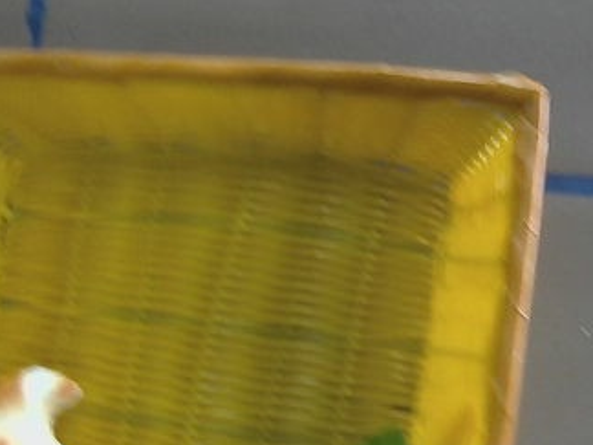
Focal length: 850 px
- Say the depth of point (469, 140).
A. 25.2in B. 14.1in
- B. 14.1in
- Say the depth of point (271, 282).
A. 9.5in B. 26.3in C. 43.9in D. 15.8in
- D. 15.8in
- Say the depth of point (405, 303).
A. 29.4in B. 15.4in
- B. 15.4in
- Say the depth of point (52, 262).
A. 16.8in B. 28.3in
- A. 16.8in
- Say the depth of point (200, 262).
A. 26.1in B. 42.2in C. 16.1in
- C. 16.1in
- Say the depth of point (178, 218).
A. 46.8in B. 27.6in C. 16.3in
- C. 16.3in
